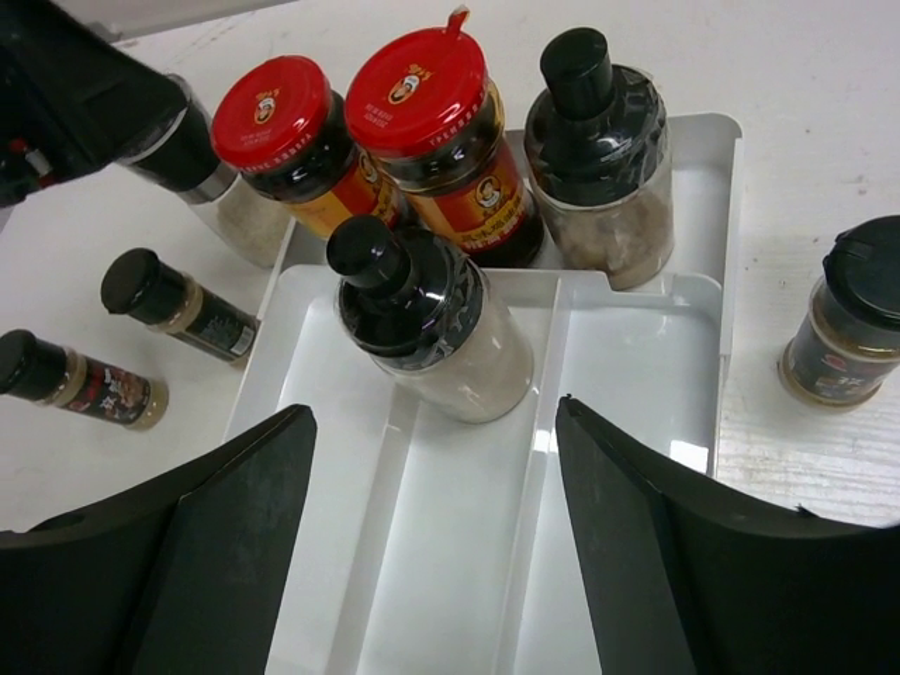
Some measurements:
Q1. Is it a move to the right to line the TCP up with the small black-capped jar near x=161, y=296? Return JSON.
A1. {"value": false}

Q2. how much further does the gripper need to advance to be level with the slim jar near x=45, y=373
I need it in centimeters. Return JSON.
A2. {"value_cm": 11.7}

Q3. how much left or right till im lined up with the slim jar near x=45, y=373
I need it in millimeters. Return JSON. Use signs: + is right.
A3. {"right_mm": -238}

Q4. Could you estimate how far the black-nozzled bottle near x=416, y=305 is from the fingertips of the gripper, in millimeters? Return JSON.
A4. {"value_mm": 74}

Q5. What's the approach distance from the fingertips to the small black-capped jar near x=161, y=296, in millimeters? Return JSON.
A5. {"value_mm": 139}

